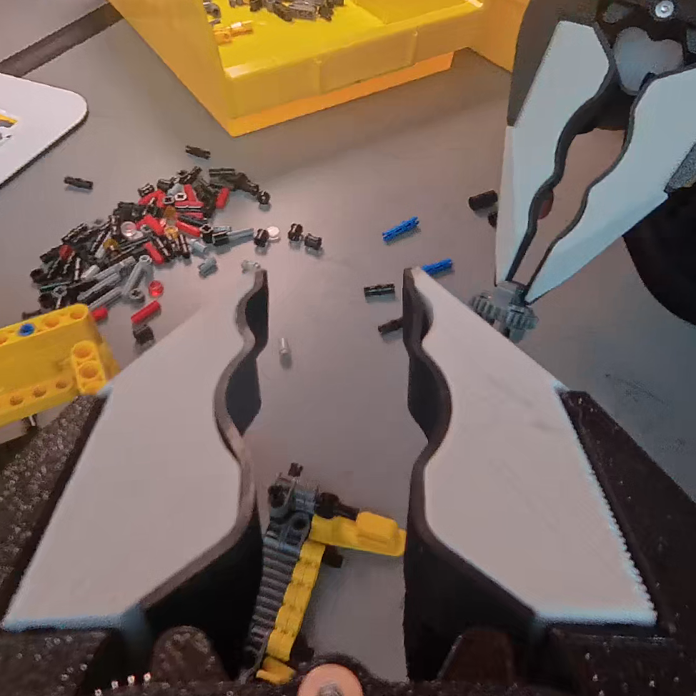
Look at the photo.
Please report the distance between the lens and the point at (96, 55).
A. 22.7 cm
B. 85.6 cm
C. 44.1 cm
C.
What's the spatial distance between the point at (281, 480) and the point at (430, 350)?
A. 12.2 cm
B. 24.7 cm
A.
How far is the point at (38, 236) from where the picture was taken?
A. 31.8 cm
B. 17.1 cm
A.
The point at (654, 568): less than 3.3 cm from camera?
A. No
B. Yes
A.
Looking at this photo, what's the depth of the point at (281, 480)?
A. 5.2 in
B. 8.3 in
B.
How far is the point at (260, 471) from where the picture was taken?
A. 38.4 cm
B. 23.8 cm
B.
